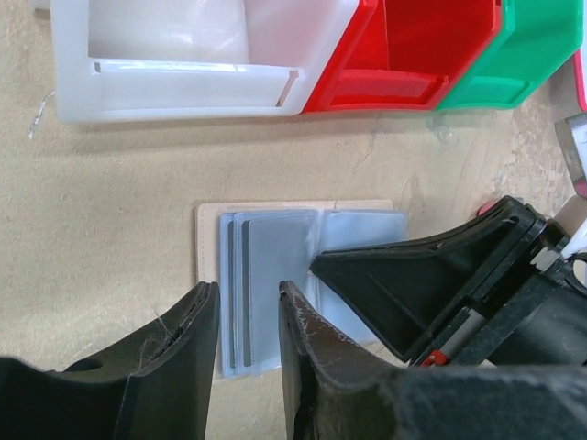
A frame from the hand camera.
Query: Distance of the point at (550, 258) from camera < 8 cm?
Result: no
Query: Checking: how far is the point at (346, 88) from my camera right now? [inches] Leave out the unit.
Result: 8.7
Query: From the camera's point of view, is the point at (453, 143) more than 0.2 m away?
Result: yes
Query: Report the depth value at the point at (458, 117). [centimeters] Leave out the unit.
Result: 36.2
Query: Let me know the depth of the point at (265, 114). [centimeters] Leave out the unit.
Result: 20.4
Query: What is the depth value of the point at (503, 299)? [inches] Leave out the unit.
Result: 7.6
